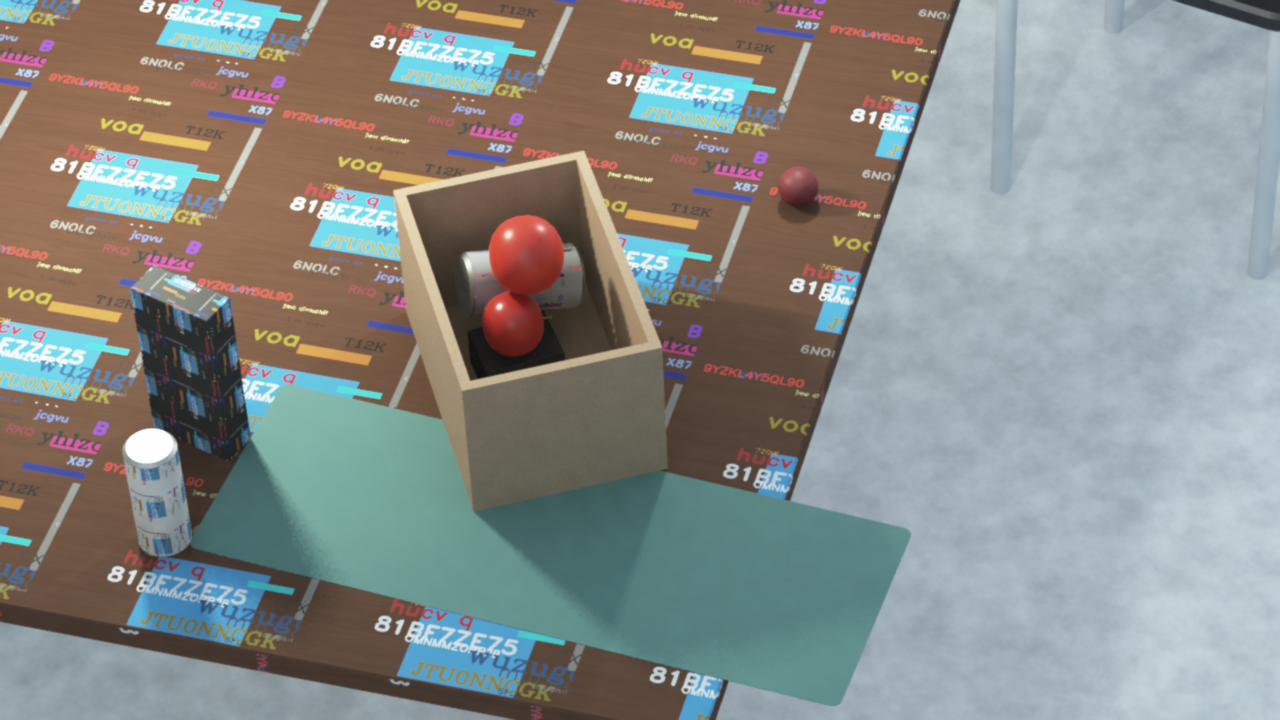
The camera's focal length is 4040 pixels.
measured distance the box at (191, 362) to the ball at (798, 186) (m): 0.7
the can at (157, 492) camera depth (m): 3.9
the box at (191, 362) distance from viewpoint (m): 4.0
camera depth of the ball at (798, 186) (m): 4.3
pixel (162, 324) depth (from camera) (m): 4.0
pixel (837, 593) range from camera (m): 3.9
lens-to-pixel (593, 201) distance (m): 4.1
